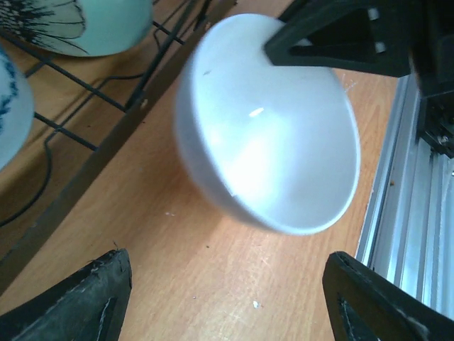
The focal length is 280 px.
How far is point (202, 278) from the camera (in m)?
0.19
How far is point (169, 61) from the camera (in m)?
0.18
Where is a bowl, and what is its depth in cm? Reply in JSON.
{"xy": [267, 135], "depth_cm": 19.8}
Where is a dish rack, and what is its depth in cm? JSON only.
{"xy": [76, 136], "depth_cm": 17.0}
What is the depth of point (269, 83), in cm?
18.7
